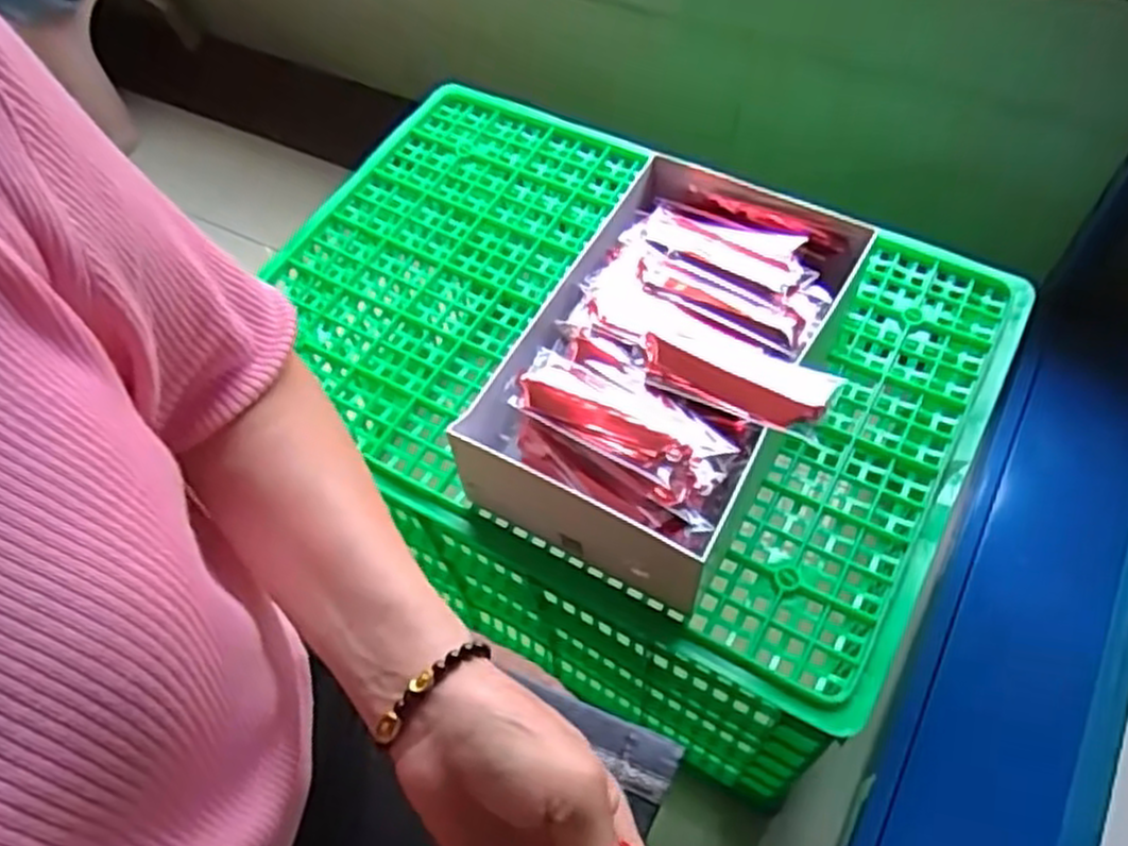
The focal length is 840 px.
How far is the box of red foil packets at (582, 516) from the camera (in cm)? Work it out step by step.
Endpoints: (749, 184), (556, 548)
Real span ≈ 32.7 cm
Apparent span = √((749 - 556)² + (548 - 184)²) = 412 px
Distance = focal length · real span / apparent span = 840 · 32.7 / 412 = 66.7 cm
